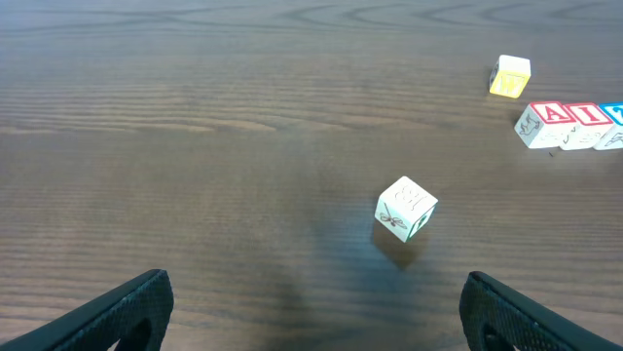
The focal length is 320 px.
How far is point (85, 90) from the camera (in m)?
0.357
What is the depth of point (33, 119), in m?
0.326
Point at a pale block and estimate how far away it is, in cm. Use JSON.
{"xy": [546, 123], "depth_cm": 27.0}
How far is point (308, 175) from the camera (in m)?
0.275
